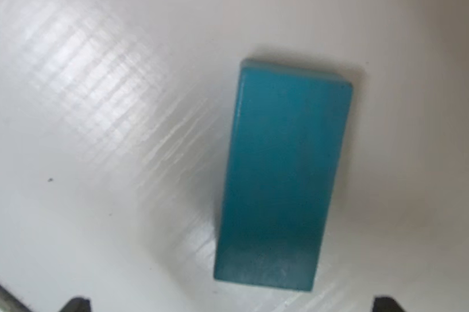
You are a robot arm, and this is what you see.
How wide must the gripper open to fit around the teal rectangular block at (293,103)? [cm]
Answer:
3.1 cm
The teal rectangular block at (293,103) — real length? [cm]
Answer:
6.3 cm
